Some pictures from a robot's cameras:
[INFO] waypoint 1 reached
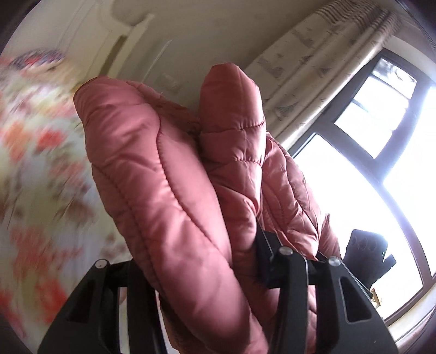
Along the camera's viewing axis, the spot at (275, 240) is 8.7 cm out.
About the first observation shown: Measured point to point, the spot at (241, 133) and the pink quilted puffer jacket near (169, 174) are 5.2 cm apart.
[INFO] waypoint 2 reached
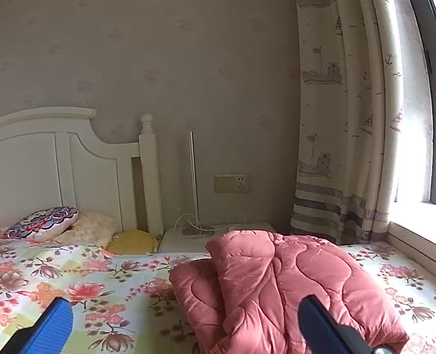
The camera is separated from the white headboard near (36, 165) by 122.2 cm.
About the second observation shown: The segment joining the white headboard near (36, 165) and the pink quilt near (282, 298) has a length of 141.3 cm.
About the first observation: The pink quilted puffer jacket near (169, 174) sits 7.5 cm from the camera.
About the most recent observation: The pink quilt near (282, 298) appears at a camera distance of 27.7 cm.
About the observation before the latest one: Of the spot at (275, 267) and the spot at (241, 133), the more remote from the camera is the spot at (241, 133).
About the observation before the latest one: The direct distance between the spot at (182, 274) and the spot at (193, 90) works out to 123.7 cm.
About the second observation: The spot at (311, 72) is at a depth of 106.4 cm.
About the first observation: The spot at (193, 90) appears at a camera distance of 108.2 cm.
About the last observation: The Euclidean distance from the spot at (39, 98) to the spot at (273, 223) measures 142.5 cm.
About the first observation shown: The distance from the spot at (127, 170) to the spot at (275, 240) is 8.4 cm.
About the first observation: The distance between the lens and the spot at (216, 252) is 6.9 cm.
